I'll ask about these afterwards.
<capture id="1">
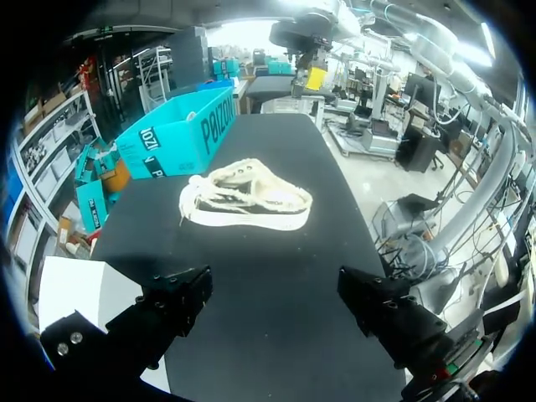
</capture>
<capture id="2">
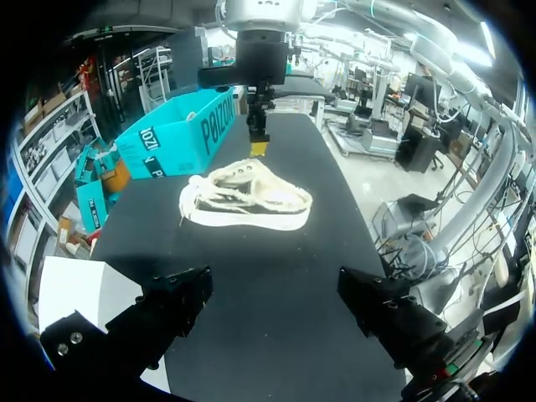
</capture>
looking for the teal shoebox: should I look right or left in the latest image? Left
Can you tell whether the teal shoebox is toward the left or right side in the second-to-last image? Left
